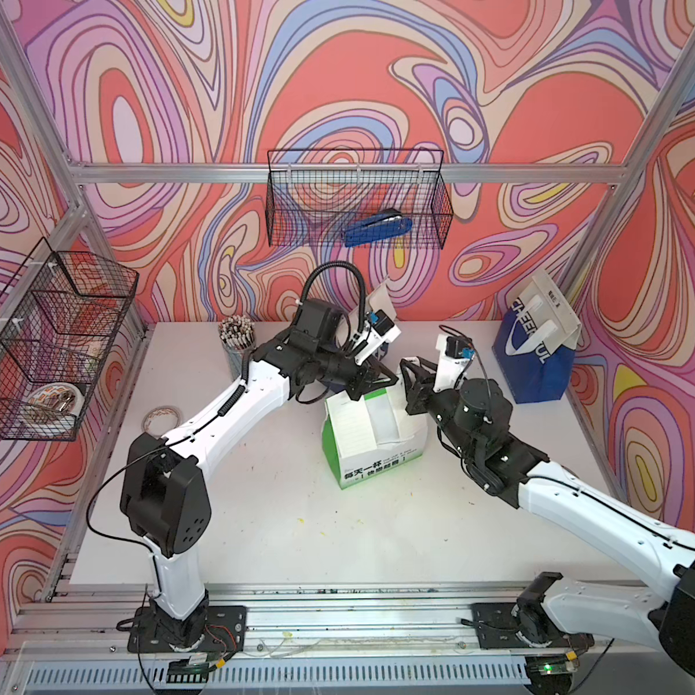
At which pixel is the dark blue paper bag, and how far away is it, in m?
(535, 343), 0.944 m
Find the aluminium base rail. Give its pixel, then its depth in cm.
(300, 639), 74.3 cm
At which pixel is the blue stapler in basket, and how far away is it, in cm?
(391, 222), 90.4 cm
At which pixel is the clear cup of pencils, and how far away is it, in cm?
(236, 333), 95.6 cm
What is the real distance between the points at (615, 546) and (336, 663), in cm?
49.7
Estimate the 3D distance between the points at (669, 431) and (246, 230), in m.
0.996
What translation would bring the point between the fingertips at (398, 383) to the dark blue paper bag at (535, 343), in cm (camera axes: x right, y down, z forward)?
33.6, -8.3, 17.7
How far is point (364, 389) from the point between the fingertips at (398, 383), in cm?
7.6
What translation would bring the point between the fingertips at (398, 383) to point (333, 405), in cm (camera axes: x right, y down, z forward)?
-11.6, 3.7, -1.3
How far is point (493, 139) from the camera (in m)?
0.891
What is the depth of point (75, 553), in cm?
84.6
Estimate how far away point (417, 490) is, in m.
0.916
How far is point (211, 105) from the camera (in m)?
0.831
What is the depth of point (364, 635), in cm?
74.9
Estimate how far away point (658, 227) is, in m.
0.845
